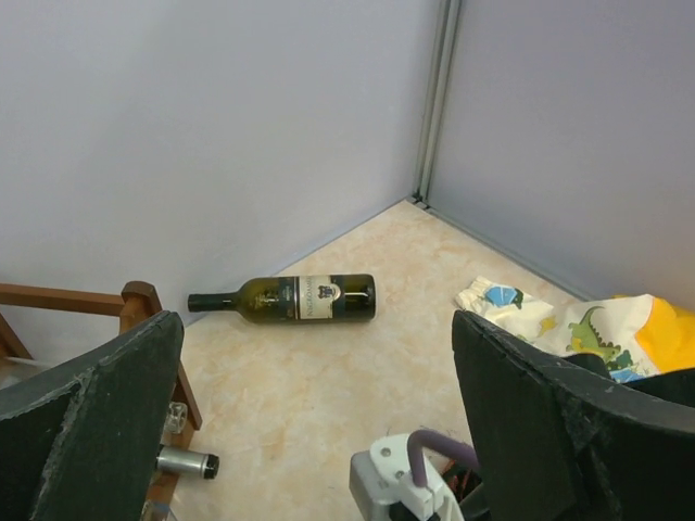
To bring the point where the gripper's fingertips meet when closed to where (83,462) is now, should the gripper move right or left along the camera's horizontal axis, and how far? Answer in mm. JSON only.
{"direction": "left", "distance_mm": 39}

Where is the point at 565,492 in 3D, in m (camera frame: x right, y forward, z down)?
(0.038, 0.084, 0.041)

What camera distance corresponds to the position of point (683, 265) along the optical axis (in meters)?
0.75

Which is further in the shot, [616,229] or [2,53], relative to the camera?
[616,229]

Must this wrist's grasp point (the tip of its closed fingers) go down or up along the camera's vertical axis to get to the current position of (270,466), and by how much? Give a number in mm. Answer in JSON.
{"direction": "down", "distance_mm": 242}

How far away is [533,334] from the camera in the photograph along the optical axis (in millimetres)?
731

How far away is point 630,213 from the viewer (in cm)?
77.0

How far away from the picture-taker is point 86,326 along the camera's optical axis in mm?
637

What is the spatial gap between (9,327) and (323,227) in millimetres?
534

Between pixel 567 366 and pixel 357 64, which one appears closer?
pixel 567 366

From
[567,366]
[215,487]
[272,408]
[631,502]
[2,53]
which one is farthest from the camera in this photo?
[272,408]

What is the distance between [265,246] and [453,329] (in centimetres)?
68.5

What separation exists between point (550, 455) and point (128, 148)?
577mm

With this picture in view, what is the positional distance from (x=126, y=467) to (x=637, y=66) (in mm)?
787

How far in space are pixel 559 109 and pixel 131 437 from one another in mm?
822

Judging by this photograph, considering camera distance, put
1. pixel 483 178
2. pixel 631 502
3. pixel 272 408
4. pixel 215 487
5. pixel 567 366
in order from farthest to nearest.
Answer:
pixel 483 178, pixel 272 408, pixel 215 487, pixel 567 366, pixel 631 502

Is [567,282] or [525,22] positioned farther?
[567,282]

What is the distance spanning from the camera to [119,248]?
0.61 meters

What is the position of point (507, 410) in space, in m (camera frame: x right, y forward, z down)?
(0.036, 0.109, 0.034)

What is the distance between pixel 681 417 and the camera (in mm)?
74

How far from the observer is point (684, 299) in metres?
0.77

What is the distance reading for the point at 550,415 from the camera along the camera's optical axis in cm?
8.9

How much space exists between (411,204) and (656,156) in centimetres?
44.1

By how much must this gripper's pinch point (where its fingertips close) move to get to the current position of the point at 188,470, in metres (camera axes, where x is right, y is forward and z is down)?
(-0.178, 0.392, 0.230)

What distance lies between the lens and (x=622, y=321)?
0.65 metres

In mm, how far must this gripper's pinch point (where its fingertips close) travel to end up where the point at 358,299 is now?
581

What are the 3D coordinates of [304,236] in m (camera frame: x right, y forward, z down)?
(-0.082, 0.872, -0.045)
